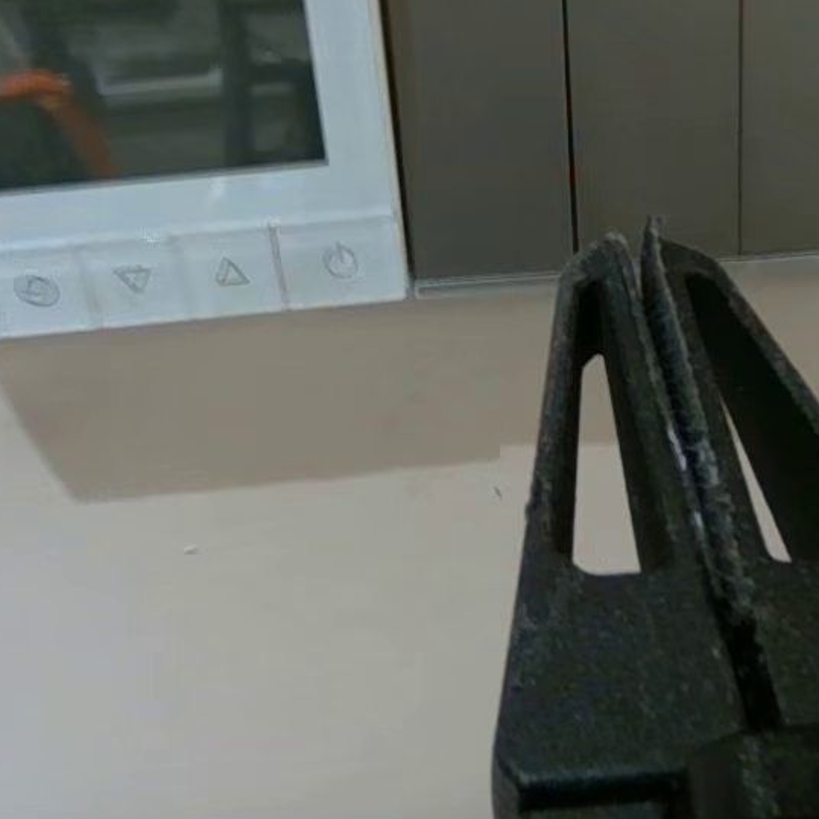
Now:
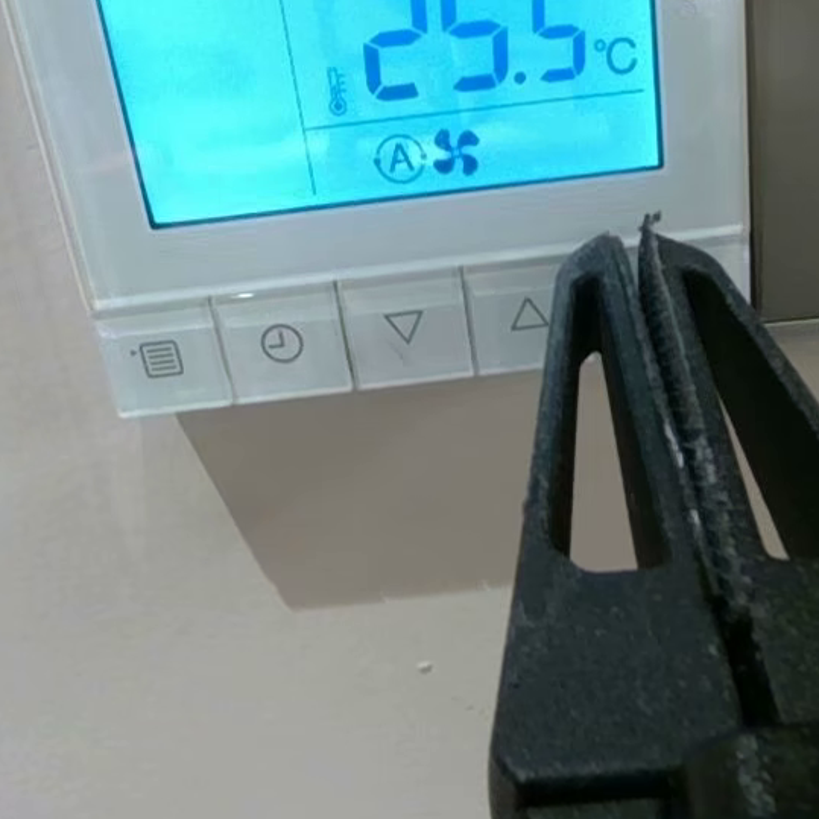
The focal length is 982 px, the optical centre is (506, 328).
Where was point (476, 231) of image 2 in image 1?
[184, 207]
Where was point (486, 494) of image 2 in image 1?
[226, 412]
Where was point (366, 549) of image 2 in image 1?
[130, 455]
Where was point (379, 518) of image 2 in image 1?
[139, 431]
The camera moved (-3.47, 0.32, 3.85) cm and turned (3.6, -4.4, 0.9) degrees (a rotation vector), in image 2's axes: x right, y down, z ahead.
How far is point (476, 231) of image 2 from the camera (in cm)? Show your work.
Same point in image 1: (184, 207)
Lens distortion: small
With the camera's turn undone = (184, 207) rotated by (-3.6, 4.4, -0.9) degrees = (266, 276)
Shift in x = 266 - 476 = -210 px
Pixels from centre = 266 - 506 = -240 px
Depth = (focal length * move right - pixels from centre * move ahead) / shift = (982 * (-3.47) - (-240) * 3.85) / (-210) = (-3407.54 - (-924)) / (-210) = -2483.54 / (-210) = 11.8 cm
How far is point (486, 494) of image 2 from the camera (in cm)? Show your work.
Same point in image 1: (226, 412)
Lens distortion: small
With the camera's turn undone = (226, 412) rotated by (-3.6, 4.4, -0.9) degrees = (306, 476)
Shift in x = 306 - 486 = -180 px
Pixels from centre = 306 - 506 = -200 px
Depth = (focal length * move right - pixels from centre * move ahead) / shift = (982 * (-3.47) - (-200) * 3.85) / (-180) = (-3407.54 - (-770)) / (-180) = -2637.54 / (-180) = 14.7 cm
